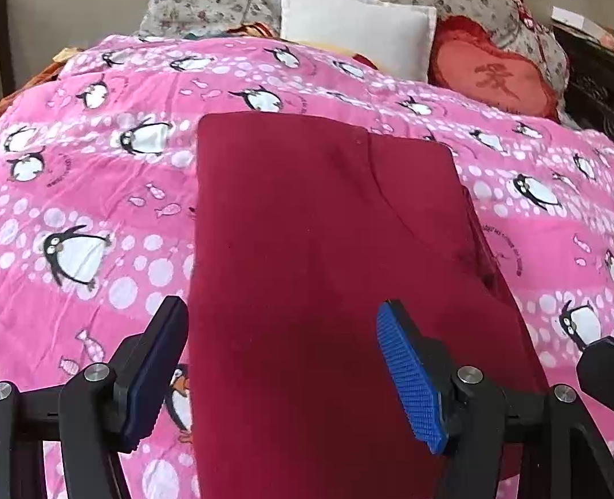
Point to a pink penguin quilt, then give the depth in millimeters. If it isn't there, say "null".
column 45, row 212, 213 mm

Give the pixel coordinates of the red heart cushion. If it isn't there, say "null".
column 492, row 80

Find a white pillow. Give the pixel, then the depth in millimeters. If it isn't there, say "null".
column 355, row 23, 705 mm

